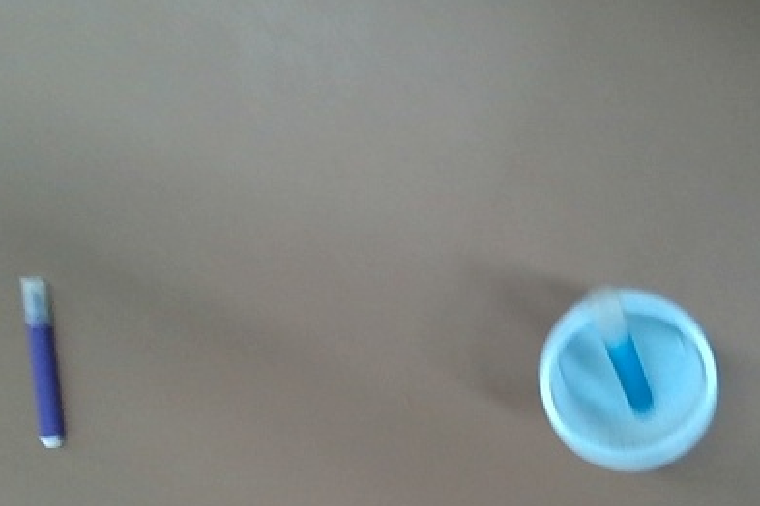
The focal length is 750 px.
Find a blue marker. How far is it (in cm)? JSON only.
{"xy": [37, 313], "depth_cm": 57.6}
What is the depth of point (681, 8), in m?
0.44
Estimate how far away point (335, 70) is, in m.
0.50
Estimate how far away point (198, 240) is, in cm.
54.1
